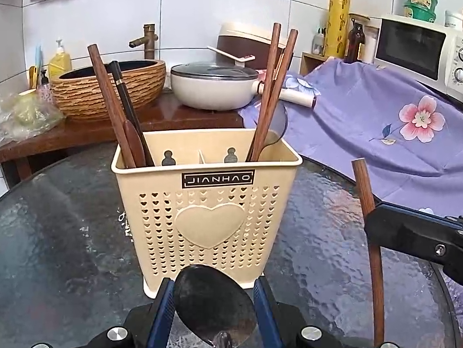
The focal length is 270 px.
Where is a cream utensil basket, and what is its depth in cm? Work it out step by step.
Location: (206, 205)
Edges: (127, 216), (287, 202)
Apparent size = √((287 − 127)² + (216 − 202)²) = 161 px
True size ≈ 13.0 cm
Distance from the camera = focal length × true size / apparent size = 270 × 13.0 / 161 = 21.8 cm
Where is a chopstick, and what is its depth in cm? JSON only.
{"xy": [374, 253], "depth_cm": 12.9}
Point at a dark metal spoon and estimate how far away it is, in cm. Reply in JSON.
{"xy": [217, 309], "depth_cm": 11.2}
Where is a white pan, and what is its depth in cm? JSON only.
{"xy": [217, 85], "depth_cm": 69.1}
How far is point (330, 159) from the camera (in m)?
0.719
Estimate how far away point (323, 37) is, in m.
0.999
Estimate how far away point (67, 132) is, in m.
0.641
